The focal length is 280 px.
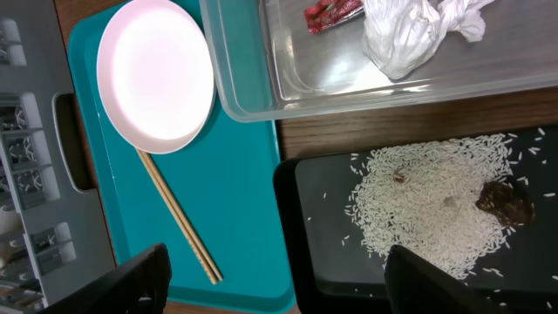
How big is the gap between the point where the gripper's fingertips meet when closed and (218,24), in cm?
18.8

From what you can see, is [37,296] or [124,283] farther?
[37,296]

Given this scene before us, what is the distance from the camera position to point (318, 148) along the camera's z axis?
30.8cm

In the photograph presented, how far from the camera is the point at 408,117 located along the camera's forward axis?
268mm

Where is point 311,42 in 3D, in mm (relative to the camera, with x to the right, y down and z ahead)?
(36, -115, 286)

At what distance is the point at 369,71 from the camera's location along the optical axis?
0.891ft

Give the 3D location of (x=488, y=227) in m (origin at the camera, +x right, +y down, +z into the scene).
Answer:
(0.193, 0.065, 0.255)

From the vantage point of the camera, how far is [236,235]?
36.8 cm

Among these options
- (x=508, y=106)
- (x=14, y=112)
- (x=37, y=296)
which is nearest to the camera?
(x=508, y=106)

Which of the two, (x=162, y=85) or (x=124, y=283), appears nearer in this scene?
(x=124, y=283)

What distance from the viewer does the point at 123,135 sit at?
14.84 inches

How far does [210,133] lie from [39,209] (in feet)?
0.874

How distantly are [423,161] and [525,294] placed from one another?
0.150 meters

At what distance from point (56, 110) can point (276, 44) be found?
34.6 centimetres

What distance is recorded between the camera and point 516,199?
230 millimetres

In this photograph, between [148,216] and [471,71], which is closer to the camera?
[471,71]

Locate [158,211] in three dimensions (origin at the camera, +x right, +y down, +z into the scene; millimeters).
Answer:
(-173, 82, 413)

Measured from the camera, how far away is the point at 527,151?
235 mm

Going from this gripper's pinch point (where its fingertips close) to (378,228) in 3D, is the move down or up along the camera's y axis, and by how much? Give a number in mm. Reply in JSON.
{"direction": "down", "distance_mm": 41}

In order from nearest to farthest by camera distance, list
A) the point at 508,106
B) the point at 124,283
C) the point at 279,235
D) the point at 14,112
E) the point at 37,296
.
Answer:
the point at 124,283, the point at 508,106, the point at 279,235, the point at 14,112, the point at 37,296

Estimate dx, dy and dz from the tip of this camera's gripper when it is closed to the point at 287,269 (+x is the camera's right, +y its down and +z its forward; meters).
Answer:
(0.013, 0.106, 0.254)

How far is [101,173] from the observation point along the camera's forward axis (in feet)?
1.402

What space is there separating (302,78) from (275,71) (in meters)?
0.031

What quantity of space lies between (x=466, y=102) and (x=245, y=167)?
23.5 cm

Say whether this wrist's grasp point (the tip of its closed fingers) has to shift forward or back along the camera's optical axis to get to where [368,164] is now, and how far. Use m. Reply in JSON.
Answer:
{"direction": "forward", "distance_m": 0.192}

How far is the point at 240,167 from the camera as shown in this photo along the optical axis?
34.7cm

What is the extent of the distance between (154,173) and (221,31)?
0.816 feet
